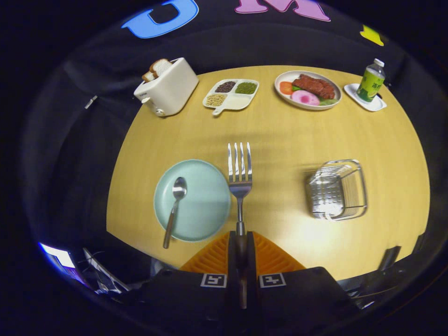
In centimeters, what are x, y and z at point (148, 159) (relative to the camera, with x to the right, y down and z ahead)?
(-25.6, -3.7, 47.4)

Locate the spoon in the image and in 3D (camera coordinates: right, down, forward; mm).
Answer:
[173, 205], at (-126, 103, 353)

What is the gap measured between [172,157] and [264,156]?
260mm

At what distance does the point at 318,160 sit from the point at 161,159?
42.8cm

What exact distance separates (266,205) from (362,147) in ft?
0.923

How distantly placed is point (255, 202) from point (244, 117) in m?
0.262

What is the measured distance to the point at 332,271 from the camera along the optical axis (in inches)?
6.90

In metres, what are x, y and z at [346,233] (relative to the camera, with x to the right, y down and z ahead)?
(0.236, 0.147, 0.199)

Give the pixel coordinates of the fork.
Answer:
(238,175)

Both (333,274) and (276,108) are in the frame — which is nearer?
(333,274)

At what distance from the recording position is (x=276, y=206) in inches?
11.03

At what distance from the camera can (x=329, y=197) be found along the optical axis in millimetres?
240

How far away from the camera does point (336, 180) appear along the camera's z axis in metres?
0.246

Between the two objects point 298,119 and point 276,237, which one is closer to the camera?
point 276,237

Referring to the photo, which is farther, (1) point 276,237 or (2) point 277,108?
(2) point 277,108

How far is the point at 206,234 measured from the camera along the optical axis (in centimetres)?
30.0

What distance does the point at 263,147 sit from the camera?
343mm

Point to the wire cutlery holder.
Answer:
(338, 188)

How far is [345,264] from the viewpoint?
0.558 feet

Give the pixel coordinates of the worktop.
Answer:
[276, 131]

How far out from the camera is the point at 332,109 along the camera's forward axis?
310 mm

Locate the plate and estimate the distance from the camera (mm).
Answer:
[202, 205], 339 mm
